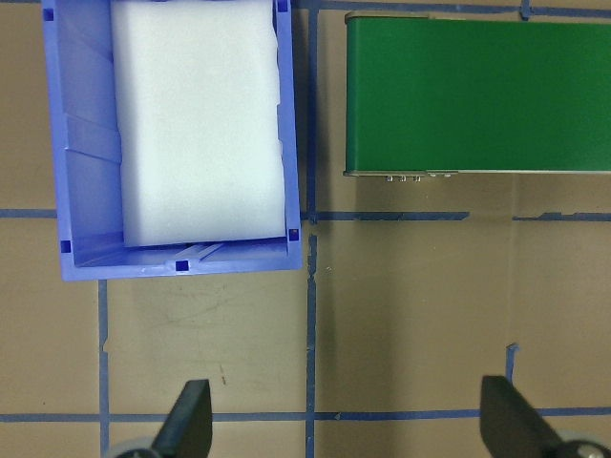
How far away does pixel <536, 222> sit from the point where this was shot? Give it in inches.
20 inches
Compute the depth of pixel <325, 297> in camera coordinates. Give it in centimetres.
52 centimetres
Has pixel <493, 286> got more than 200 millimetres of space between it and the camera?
yes
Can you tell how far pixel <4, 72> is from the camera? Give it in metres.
0.49 metres
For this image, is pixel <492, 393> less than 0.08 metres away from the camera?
no
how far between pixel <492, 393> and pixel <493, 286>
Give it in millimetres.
424 millimetres
